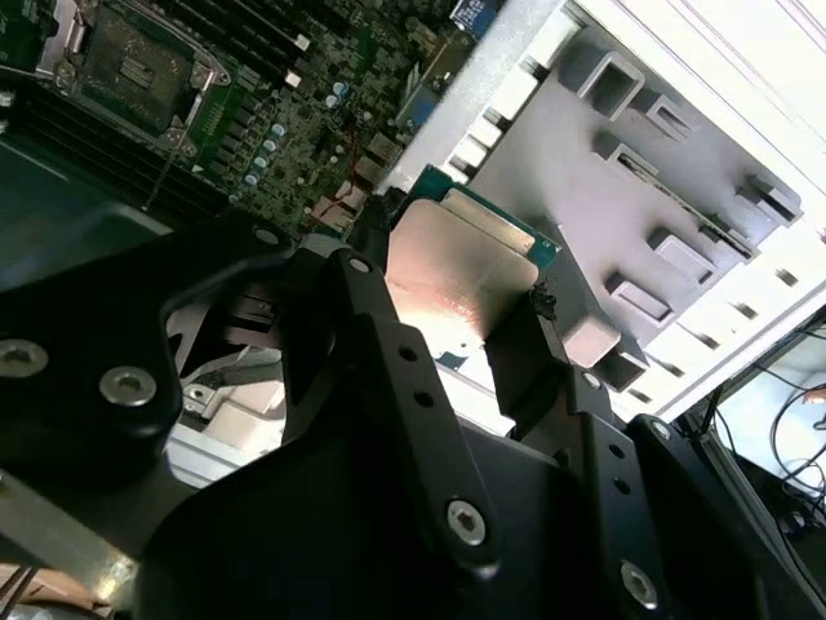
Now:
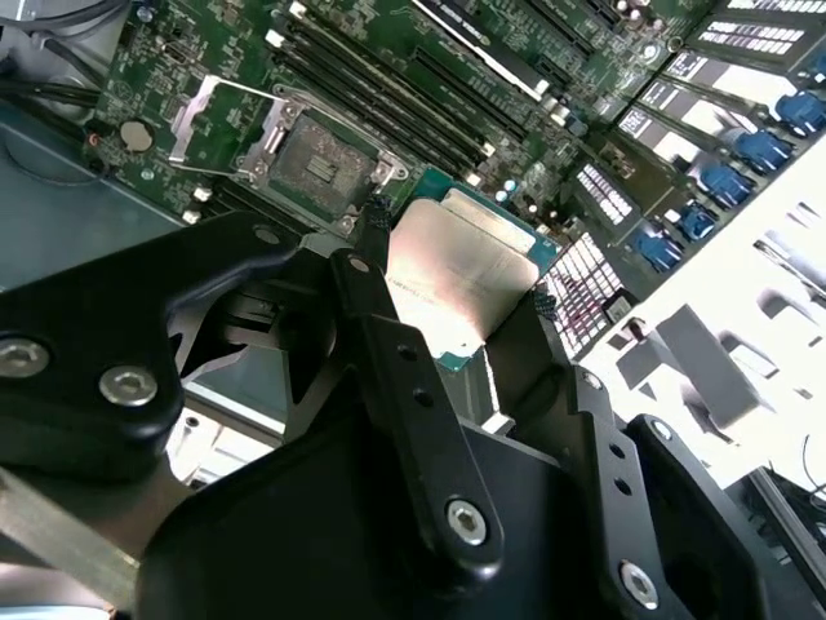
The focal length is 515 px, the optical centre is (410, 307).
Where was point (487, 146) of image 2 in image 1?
[301, 39]
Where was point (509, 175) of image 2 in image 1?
[340, 78]
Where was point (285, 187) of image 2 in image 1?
[100, 95]
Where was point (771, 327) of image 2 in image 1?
[658, 262]
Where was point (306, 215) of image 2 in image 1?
[130, 128]
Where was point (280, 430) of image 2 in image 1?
hidden
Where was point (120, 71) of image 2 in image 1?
out of view
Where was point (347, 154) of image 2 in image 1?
[160, 54]
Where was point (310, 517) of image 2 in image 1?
on the gripper
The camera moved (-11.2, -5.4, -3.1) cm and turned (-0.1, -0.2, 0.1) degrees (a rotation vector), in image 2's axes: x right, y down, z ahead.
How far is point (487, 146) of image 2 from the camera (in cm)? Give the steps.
Match in image 1: (301, 39)
Lens distortion: small
Corrected for the turn = (301, 39) rotated by (0.1, 0.2, -0.1) degrees = (302, 38)
Disparity in x = 302 - 487 = -185 px
Pixels from centre = 302 - 410 = -108 px
Depth = (focal length · move right - pixels from centre · move ahead) / disparity = (515 · (-11.2) - (-108) · (-3.1)) / (-185) = (-5768 - 334.8) / (-185) = -6102.8 / (-185) = 33.0 cm
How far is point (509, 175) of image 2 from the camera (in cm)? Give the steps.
Match in image 1: (340, 78)
Lens distortion: small
Corrected for the turn = (340, 78) rotated by (0.1, 0.2, -0.1) degrees = (341, 77)
Disparity in x = 341 - 509 = -168 px
Pixels from centre = 341 - 410 = -69 px
Depth = (focal length · move right - pixels from centre · move ahead) / disparity = (515 · (-11.2) - (-69) · (-3.1)) / (-168) = (-5768 - 213.9) / (-168) = -5981.9 / (-168) = 35.6 cm
